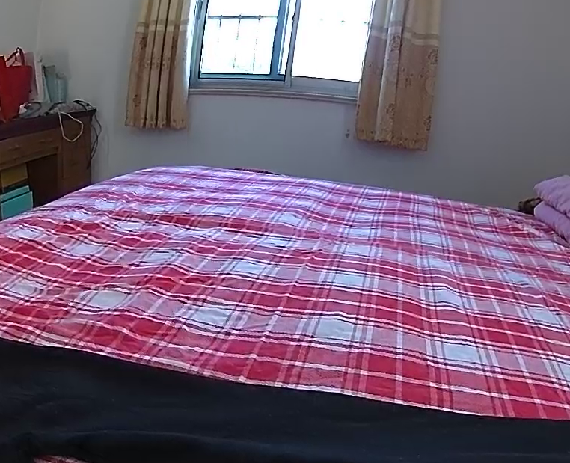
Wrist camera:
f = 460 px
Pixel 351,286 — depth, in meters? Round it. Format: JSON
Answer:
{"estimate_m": 0.69}
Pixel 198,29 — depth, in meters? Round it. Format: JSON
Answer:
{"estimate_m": 2.56}
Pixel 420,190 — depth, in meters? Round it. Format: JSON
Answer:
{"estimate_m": 2.44}
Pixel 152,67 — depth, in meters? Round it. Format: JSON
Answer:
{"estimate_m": 2.50}
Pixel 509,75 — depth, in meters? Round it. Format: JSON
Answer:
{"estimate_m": 2.23}
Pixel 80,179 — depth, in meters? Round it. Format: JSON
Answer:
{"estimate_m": 2.69}
